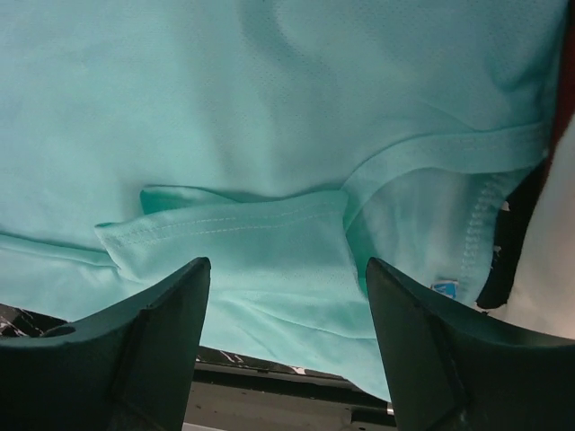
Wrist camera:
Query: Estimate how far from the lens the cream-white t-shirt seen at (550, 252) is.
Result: Close to 0.117 meters.
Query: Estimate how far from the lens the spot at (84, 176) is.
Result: Close to 0.206 meters.
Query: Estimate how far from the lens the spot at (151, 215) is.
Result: Close to 0.187 meters.
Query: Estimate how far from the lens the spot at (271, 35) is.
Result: Close to 0.131 meters.
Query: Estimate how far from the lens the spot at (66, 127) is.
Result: Close to 0.186 meters.
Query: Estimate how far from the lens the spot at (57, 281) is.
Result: Close to 0.286 meters.
